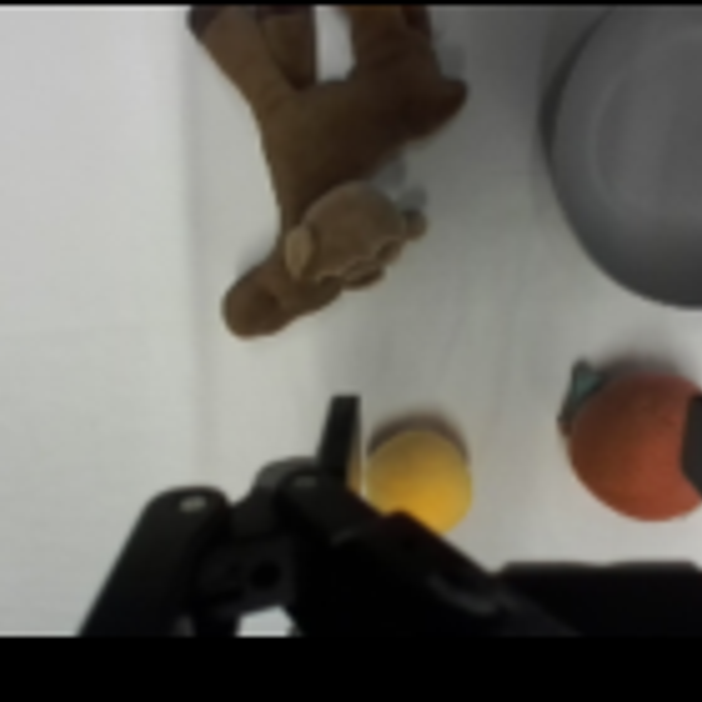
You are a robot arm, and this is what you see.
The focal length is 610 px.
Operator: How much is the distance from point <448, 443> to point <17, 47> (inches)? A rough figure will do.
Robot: around 14 in
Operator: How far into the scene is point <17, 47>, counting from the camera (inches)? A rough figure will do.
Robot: around 14 in
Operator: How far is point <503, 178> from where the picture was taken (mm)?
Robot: around 356 mm
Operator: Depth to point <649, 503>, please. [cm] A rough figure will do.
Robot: around 34 cm
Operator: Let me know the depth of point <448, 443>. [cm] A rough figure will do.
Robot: around 38 cm
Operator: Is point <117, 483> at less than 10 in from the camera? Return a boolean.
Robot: false
